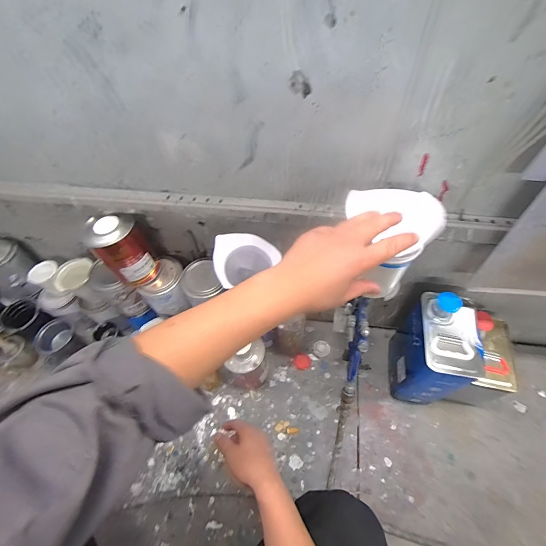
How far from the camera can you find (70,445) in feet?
0.713

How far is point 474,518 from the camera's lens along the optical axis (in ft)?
2.090

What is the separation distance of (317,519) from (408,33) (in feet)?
2.079

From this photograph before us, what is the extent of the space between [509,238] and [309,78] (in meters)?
0.381

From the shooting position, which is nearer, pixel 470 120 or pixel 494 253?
pixel 470 120

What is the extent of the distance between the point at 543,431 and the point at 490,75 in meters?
0.817

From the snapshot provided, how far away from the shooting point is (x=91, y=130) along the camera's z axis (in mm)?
483

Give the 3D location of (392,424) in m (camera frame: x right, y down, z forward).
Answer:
(0.297, 0.375, 0.744)

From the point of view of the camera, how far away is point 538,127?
34.9 cm

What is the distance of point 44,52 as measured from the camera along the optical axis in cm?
40.0

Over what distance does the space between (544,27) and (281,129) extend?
0.301 meters

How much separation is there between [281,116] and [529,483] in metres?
0.896

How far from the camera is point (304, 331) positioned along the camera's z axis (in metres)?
0.861

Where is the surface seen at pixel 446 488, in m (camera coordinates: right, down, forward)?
(0.383, 0.476, 0.663)

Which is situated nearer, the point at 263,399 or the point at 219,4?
the point at 219,4

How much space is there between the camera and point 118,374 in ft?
0.765

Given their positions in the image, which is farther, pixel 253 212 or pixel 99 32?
pixel 253 212

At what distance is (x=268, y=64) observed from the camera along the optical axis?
363 millimetres

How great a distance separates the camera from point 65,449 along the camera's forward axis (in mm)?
215

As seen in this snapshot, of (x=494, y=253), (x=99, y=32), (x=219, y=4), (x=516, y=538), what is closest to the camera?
(x=219, y=4)

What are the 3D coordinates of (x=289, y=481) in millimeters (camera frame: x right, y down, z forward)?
(38, 472, 688)

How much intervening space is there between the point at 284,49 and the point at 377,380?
2.488 ft

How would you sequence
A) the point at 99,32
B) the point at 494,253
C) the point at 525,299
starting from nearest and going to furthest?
1. the point at 99,32
2. the point at 494,253
3. the point at 525,299
